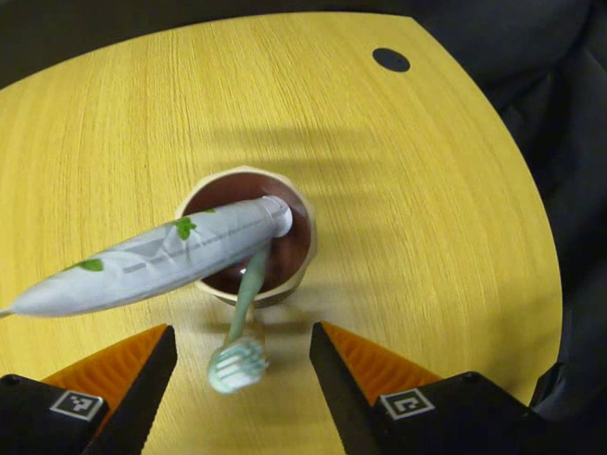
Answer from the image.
Query: How far into the scene is the point at (145, 60), counting from the camera?
a. 488 mm
b. 305 mm
Result: b.
Query: What distance separates the point at (341, 403) from the camera?
a. 47 mm
b. 100 mm
c. 215 mm
d. 22 mm
Result: b.
Query: Which is the closer of the two, the point at (244, 95) or the point at (107, 195)?
a. the point at (244, 95)
b. the point at (107, 195)
Result: b.
Query: Who is nearer to the camera, the point at (365, 362) or the point at (359, 124)?
a. the point at (365, 362)
b. the point at (359, 124)
Result: a.
Query: How far does the camera sit from the point at (174, 71)?
a. 306 mm
b. 181 mm
Result: a.
Query: What's the straight distance from the point at (107, 195) over to the point at (145, 60)?
a. 72 mm
b. 40 mm
c. 233 mm
d. 130 mm
Result: c.
Query: Measure the straight-line distance from the point at (244, 95) to the point at (365, 362).
a. 1312 mm
b. 2628 mm
c. 327 mm
d. 654 mm
Result: c.
